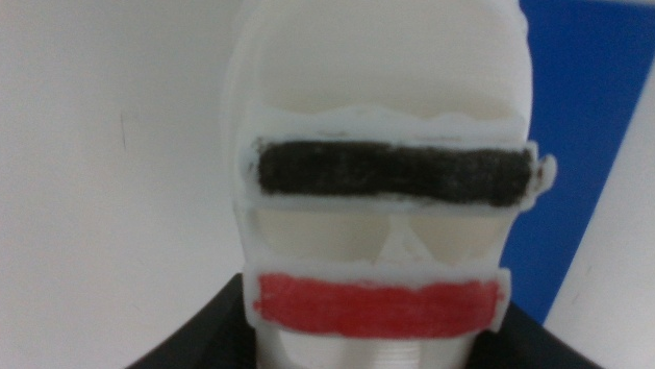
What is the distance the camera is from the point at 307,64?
0.10m

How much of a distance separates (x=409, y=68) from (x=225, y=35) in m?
0.10

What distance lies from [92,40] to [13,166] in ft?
0.24

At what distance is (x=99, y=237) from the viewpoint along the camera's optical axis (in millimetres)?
221

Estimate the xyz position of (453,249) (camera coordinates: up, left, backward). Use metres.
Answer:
(-0.012, -0.024, -0.088)

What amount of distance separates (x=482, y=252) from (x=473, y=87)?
4.88 inches

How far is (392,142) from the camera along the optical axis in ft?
0.28

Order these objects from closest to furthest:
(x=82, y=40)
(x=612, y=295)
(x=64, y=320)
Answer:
(x=82, y=40) < (x=612, y=295) < (x=64, y=320)

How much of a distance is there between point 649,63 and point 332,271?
0.14 meters

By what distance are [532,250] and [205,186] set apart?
143mm

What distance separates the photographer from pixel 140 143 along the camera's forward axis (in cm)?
19.7

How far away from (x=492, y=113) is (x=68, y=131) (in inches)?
6.76

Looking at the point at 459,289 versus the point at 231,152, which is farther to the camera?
the point at 231,152

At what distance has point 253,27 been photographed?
0.17 m

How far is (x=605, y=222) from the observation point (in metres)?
0.19

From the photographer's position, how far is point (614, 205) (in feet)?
0.61

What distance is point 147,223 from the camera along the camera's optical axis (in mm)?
214

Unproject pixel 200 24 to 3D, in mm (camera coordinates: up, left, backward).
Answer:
(59, 47, -175)

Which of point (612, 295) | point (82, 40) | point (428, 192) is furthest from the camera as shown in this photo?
point (612, 295)

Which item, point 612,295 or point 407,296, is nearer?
point 407,296

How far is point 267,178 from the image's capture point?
0.08m

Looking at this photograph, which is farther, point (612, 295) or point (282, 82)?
point (612, 295)

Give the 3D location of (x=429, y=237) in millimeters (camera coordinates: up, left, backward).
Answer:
(-10, -19, -86)
